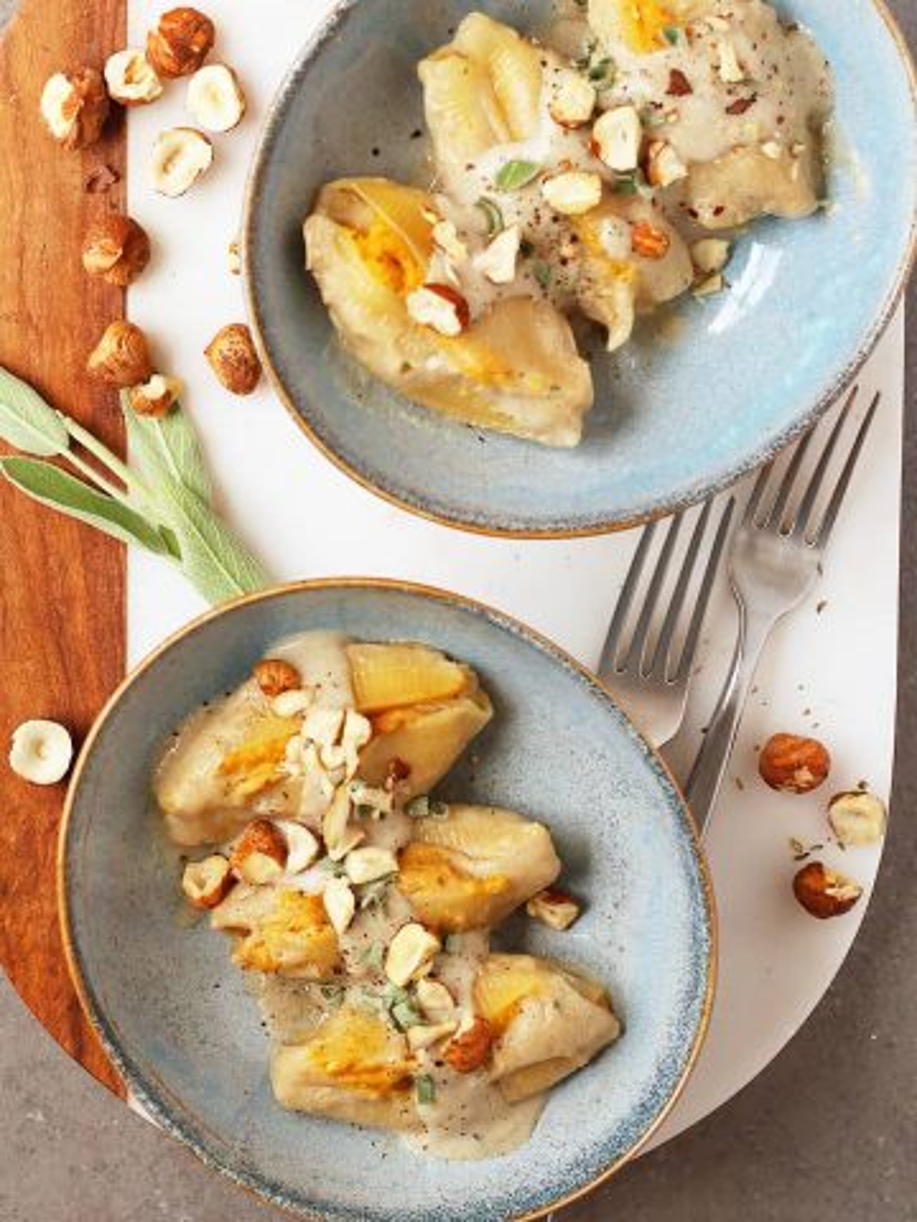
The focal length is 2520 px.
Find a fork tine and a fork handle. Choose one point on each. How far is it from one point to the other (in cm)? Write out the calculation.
Fork tine: at (704, 594), depth ≈ 61.0 cm
Fork handle: at (727, 719), depth ≈ 61.3 cm
Difference in the image plane ≈ 3.1 cm
Depth difference = 61.3 - 61.0 = 0.3 cm
Straight-line distance = √(difference in the image plane² + depth difference²) = √(3.1² + 0.3²) = 3.1 cm
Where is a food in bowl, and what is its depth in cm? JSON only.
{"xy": [380, 897], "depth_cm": 57.5}
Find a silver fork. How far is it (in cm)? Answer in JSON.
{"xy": [773, 581], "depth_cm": 61.2}
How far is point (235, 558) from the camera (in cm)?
60.2
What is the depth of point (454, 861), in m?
0.581
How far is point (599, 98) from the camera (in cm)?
56.3
